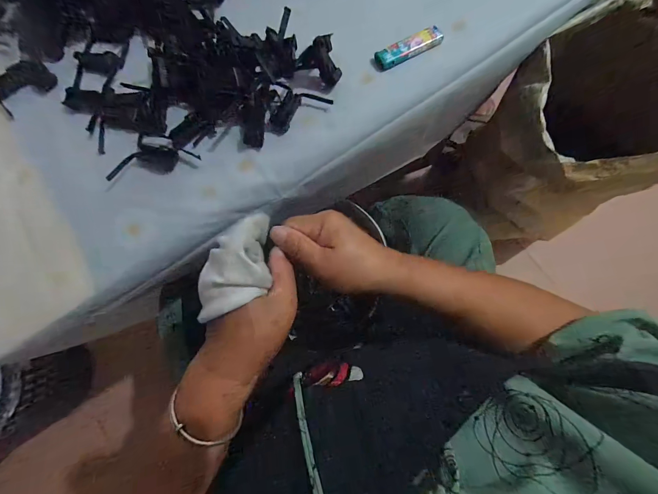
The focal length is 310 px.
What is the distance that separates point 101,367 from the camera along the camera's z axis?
79.7 centimetres

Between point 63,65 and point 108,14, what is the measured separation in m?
0.080

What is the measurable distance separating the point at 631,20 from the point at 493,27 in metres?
0.281

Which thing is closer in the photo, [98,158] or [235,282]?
[235,282]

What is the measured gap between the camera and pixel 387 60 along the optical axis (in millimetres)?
345

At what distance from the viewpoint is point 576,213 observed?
0.725 m

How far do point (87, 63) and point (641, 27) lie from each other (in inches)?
30.09

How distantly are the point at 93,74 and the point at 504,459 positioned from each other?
529 mm

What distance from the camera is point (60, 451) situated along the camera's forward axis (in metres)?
0.711

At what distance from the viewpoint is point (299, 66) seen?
1.118 ft

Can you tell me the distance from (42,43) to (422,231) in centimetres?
55.5

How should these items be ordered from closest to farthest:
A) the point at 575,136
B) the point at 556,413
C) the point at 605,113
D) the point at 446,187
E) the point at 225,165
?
the point at 556,413
the point at 225,165
the point at 605,113
the point at 575,136
the point at 446,187

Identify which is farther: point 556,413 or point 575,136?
point 575,136

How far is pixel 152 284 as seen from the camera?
32.9 centimetres

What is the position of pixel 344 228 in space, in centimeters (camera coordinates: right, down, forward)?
(1.3, -1.5, 25.9)

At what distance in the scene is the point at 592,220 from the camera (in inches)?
27.79

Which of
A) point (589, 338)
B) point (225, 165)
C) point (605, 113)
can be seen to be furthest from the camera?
point (605, 113)

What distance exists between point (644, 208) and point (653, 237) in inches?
2.42

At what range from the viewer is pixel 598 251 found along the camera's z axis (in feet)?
2.364

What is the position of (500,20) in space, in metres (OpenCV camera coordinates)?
(0.214, -0.282, 0.382)

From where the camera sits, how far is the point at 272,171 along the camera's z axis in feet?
1.099

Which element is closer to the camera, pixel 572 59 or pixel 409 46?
pixel 409 46

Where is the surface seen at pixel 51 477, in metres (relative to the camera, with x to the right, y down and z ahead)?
(-0.622, 0.517, 0.687)
